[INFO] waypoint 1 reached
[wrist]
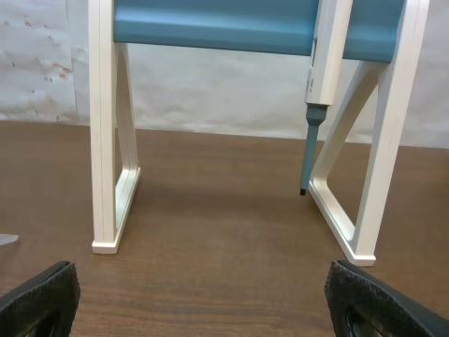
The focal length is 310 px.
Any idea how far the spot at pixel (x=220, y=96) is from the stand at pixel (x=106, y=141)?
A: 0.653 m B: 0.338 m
B: 0.338 m
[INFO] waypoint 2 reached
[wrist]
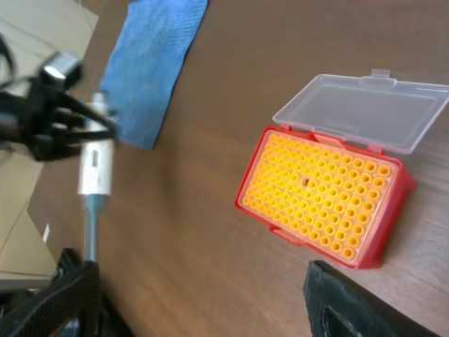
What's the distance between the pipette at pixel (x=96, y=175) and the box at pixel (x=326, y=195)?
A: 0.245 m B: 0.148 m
A: 0.245 m
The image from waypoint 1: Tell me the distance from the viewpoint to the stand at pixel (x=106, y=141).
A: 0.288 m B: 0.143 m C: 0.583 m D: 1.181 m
A: 0.288 m
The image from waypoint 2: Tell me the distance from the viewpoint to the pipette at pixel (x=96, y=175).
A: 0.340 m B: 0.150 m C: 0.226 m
A: 0.340 m
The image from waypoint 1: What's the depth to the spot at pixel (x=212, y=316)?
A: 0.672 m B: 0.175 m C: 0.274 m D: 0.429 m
C: 0.274 m
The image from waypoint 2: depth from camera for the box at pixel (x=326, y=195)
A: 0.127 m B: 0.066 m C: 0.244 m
C: 0.244 m
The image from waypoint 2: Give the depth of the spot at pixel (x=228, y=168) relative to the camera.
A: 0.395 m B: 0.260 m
A: 0.395 m
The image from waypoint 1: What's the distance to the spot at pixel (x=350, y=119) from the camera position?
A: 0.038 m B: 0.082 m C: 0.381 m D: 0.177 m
C: 0.381 m
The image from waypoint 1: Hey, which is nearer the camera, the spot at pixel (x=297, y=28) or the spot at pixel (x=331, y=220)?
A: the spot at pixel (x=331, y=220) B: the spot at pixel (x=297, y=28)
B: the spot at pixel (x=297, y=28)
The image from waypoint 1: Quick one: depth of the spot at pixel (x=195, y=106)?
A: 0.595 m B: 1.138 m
A: 0.595 m
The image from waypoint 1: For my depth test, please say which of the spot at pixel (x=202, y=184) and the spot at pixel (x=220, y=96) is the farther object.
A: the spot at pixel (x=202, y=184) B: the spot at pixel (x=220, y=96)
B: the spot at pixel (x=220, y=96)
